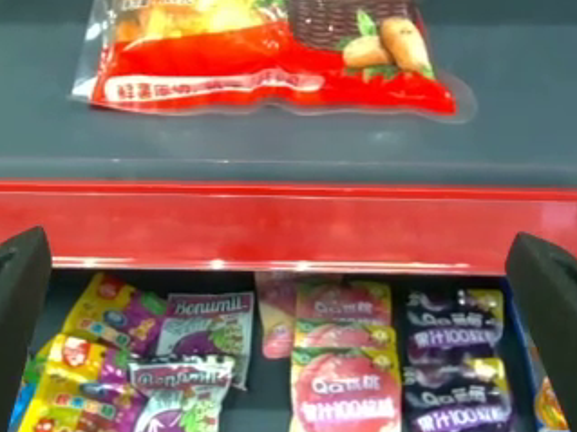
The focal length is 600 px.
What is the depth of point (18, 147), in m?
0.276
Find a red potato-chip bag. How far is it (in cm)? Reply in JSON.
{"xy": [245, 24], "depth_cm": 27.6}
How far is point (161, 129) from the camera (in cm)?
28.4
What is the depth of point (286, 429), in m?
0.625
